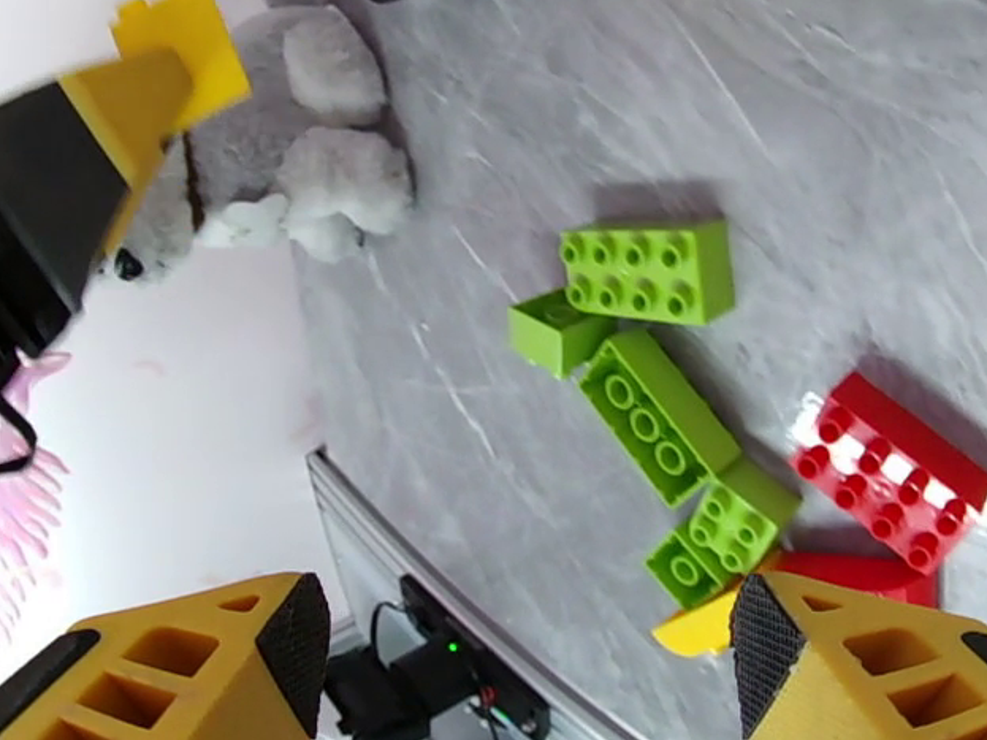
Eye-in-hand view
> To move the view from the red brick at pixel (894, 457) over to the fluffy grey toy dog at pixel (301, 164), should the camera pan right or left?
left
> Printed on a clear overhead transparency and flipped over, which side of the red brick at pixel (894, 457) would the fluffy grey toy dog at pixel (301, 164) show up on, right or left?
right
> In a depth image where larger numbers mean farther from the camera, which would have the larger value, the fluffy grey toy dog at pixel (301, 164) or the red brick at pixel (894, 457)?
the fluffy grey toy dog
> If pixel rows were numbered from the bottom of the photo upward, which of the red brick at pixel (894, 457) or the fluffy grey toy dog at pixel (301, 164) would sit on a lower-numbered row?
the red brick
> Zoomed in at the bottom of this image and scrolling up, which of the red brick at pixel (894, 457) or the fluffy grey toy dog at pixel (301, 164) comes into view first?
the red brick
